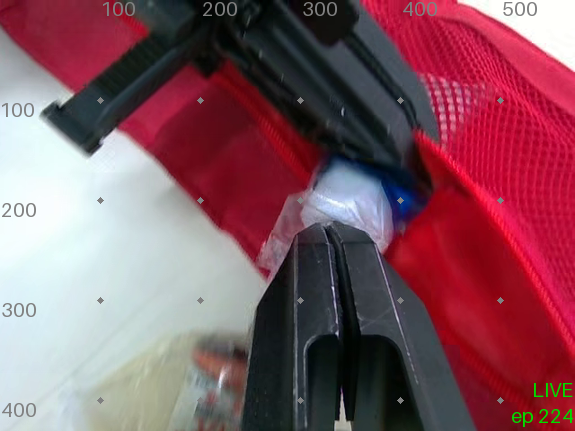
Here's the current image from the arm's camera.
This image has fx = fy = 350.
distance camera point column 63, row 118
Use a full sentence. Point column 63, row 118 is at a depth of 84 millimetres.
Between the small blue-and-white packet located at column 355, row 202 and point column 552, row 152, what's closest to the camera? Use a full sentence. Between the small blue-and-white packet located at column 355, row 202 and point column 552, row 152, the lens is nearest to the small blue-and-white packet located at column 355, row 202.
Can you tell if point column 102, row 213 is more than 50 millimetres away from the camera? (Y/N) Y
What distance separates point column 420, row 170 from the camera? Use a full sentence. The picture puts point column 420, row 170 at a depth of 104 millimetres.
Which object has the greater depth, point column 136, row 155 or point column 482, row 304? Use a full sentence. Between point column 136, row 155 and point column 482, row 304, the object deeper in the scene is point column 136, row 155.
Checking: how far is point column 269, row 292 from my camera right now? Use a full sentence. From the lens, point column 269, row 292 is about 67 millimetres away.
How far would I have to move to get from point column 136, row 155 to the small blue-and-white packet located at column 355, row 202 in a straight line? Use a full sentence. The segment joining point column 136, row 155 and the small blue-and-white packet located at column 355, row 202 has a length of 80 millimetres.
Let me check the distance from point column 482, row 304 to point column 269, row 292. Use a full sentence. The straight-line distance between point column 482, row 304 and point column 269, row 292 is 71 millimetres.
